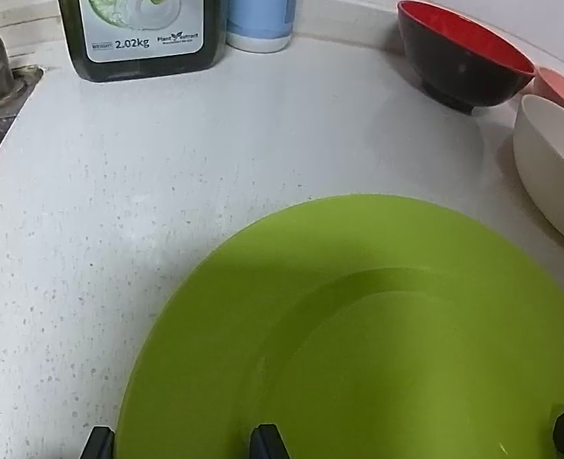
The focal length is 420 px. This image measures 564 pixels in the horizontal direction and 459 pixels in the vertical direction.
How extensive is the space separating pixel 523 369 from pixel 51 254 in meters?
0.205

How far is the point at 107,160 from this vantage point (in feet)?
0.656

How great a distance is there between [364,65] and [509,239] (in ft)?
0.619

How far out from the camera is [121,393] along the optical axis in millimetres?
121

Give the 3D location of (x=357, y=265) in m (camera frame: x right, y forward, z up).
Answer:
(0.029, 0.157, -0.013)

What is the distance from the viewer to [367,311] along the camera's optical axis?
0.152 metres

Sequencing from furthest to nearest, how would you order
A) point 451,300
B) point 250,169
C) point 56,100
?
point 56,100 → point 250,169 → point 451,300

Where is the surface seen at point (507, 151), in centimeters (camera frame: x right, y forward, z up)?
(17.7, 28.9, 6.9)

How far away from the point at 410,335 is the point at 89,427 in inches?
4.74

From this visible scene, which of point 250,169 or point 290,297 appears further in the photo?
point 250,169

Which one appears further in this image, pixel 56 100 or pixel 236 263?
pixel 56 100

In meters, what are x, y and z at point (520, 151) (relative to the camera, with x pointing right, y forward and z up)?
(0.155, 0.235, 0.058)

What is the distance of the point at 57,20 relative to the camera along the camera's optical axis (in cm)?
30.0

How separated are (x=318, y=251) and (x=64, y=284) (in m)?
0.099

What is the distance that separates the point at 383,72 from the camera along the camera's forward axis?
328mm

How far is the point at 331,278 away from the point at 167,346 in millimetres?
65

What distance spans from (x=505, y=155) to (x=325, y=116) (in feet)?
0.474

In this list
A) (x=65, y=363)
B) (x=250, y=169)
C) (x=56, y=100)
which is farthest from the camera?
(x=56, y=100)

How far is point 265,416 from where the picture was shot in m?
0.117

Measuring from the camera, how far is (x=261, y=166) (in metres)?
0.211

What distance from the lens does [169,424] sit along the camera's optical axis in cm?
9.9

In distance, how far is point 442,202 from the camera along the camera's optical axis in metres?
0.221

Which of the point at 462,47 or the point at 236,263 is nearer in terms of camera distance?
the point at 236,263
